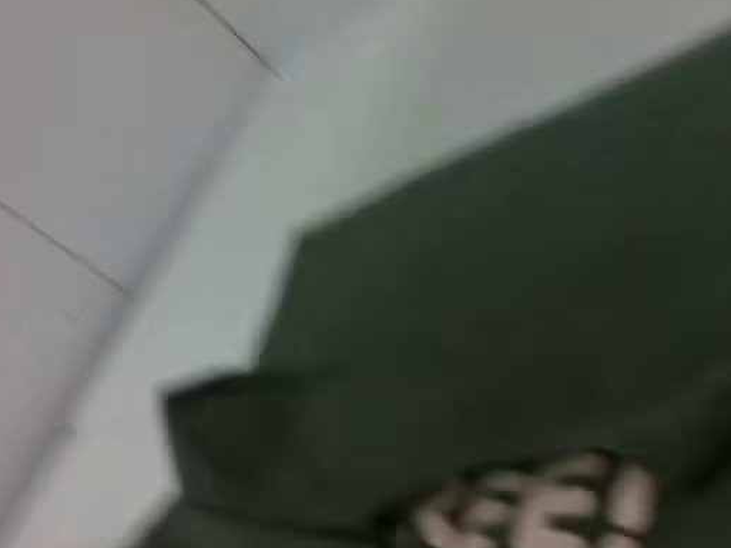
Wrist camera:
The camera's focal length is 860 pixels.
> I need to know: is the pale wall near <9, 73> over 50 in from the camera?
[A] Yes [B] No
[B]
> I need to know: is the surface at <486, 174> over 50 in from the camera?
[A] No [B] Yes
[A]
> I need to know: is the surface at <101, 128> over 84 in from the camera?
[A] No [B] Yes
[A]
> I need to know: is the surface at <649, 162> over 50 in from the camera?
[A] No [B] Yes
[A]
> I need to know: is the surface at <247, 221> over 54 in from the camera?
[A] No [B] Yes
[A]
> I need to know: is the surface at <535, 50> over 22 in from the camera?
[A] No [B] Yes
[B]
